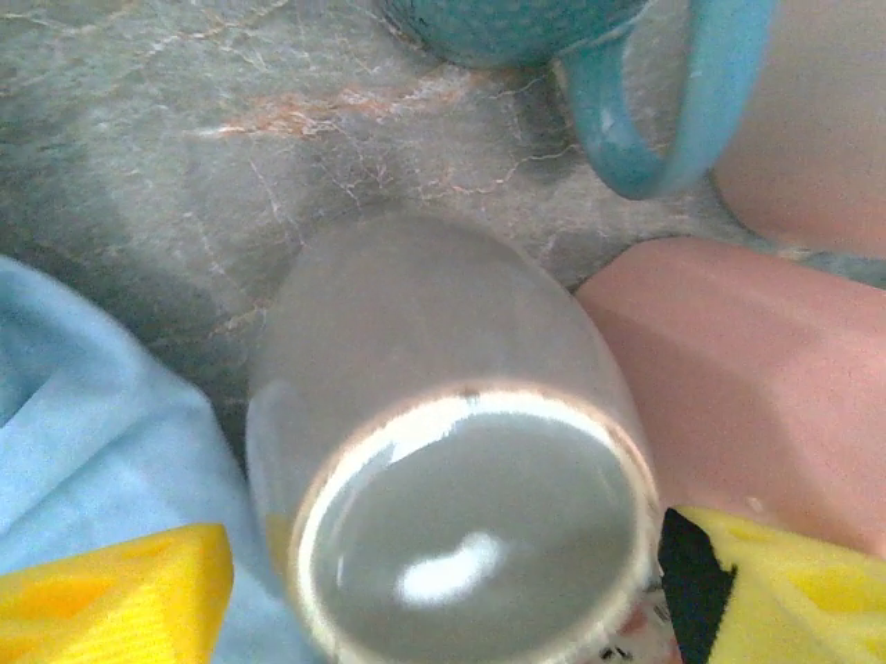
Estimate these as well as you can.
Would you say the blue cloth at pixel (x=115, y=455) is left or right of the gripper?
[A] left
[B] right
-> [A] left
What is the depth gap between the gripper fingertips and the blue cloth at pixel (x=115, y=455), along the approach direction only?
[A] 4.8 cm
[B] 3.2 cm
-> [B] 3.2 cm
Operator question: how far should I jog the arm left/right and up/down to center on the mug at pixel (x=490, y=33)?
[A] right by 1.0 cm / down by 7.9 cm
[B] right by 1.0 cm / up by 7.9 cm
-> [B] right by 1.0 cm / up by 7.9 cm
